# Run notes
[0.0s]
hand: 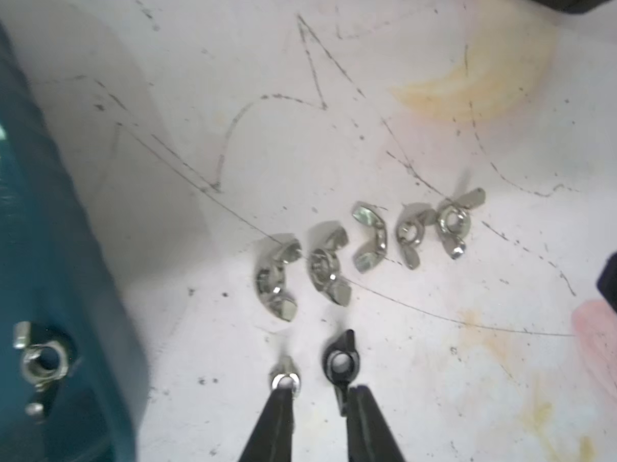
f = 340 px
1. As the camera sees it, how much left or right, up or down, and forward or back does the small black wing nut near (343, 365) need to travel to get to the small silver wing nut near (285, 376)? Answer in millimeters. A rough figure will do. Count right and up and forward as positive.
-31, -3, -5
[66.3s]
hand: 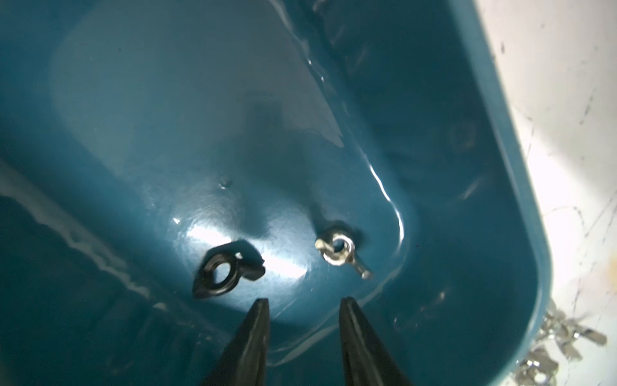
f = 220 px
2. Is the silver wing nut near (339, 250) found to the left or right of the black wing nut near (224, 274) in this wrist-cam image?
right
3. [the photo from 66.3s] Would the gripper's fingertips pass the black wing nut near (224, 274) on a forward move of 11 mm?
No
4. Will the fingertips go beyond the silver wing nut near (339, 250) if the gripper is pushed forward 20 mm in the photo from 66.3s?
No
